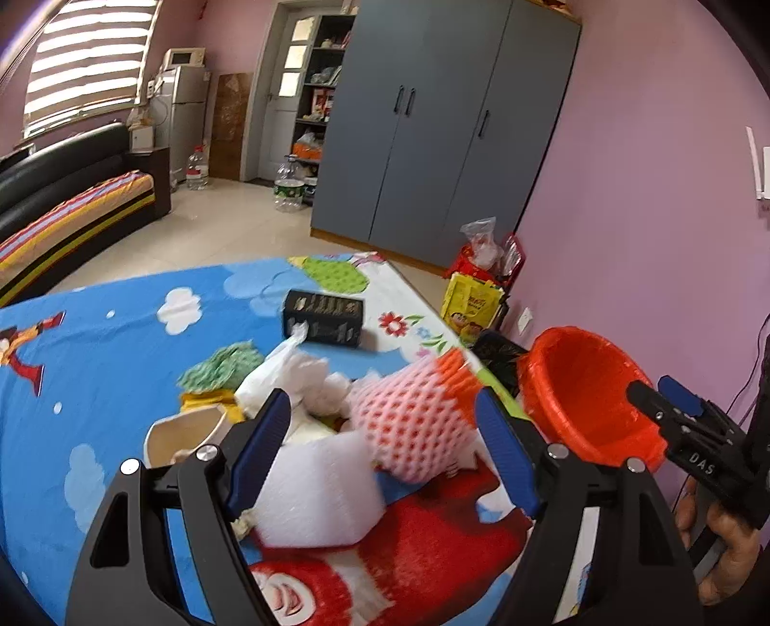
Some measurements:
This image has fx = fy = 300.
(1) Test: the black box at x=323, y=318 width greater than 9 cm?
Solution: no
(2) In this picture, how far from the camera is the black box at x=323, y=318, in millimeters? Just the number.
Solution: 292
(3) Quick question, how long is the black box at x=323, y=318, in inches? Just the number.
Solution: 3.3
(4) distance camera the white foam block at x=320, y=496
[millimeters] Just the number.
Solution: 122
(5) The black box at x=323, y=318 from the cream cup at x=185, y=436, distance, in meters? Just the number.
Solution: 0.184
